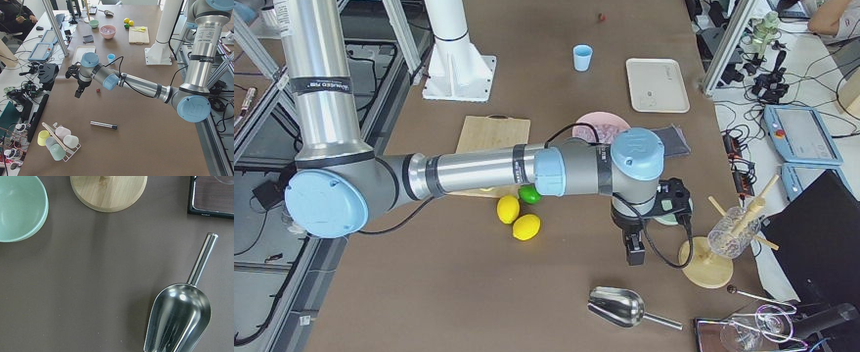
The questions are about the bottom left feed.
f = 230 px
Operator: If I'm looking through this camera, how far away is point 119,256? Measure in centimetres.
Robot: 43.5 cm.
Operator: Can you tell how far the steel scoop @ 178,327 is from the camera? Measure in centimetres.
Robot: 39.1 cm.
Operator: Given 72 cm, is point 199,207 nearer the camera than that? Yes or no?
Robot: Yes.
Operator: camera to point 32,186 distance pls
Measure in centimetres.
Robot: 41.9 cm.
